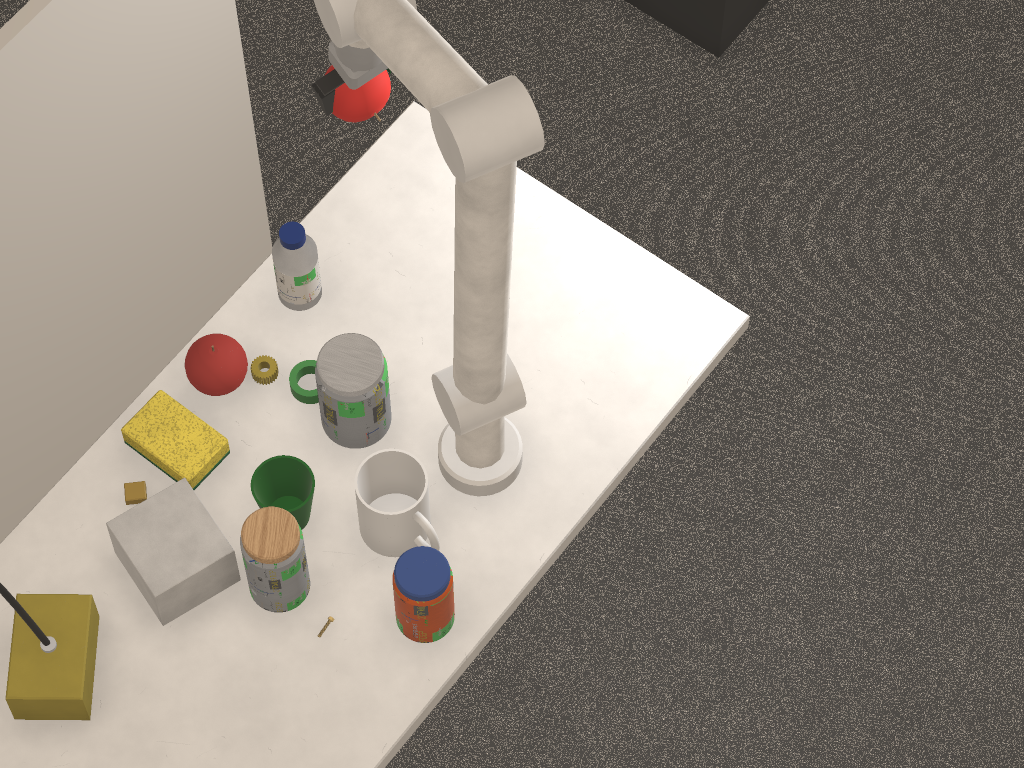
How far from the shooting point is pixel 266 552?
9.396 ft

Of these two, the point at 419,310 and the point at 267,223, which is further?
the point at 267,223

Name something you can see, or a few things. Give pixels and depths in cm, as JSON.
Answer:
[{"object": "bottle", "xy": [296, 268], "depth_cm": 308.5}, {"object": "gear", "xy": [266, 375], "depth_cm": 310.9}]

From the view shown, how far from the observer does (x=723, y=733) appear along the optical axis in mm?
3852

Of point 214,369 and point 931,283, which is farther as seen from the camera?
point 931,283

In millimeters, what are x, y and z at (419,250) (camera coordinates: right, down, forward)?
(-110, -159, 3208)

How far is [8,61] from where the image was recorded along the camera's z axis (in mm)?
3068

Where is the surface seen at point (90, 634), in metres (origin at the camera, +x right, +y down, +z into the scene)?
(-0.457, 0.272, 2.920)

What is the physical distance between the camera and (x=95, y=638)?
295.5cm

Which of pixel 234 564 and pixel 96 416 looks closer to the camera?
pixel 234 564

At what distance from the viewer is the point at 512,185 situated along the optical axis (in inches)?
98.19

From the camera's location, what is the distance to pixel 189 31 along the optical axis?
339.1 cm

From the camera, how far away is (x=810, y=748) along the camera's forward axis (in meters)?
3.842

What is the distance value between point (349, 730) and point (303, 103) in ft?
5.491

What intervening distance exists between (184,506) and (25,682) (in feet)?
0.845

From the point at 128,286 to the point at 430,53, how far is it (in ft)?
4.194

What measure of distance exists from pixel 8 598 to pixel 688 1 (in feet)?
6.252

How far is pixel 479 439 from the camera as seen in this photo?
2969mm
